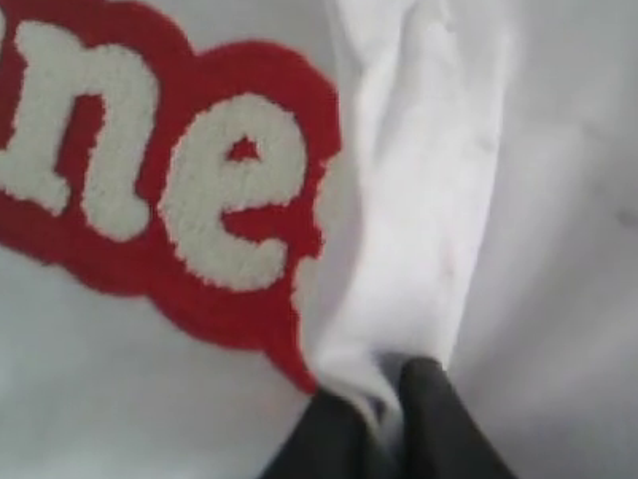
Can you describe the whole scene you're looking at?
White fabric fills the view, with part of a red patch carrying fuzzy off-white letters on the left. A raised fold of the fabric runs down the middle and covers part of the design. At the bottom, dark, blurry tips meet the base of the fold.
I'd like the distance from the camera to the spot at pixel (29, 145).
19.8 centimetres
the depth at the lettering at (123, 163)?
18.7 centimetres
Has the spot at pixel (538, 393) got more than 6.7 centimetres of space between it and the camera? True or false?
True
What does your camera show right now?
It shows a close-up of white fabric with a red and off-white lettered design, with a fold of the cloth rising from dark tips at the bottom.
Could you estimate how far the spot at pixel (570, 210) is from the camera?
14.4 centimetres
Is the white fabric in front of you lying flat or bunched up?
Bunched up into a fold
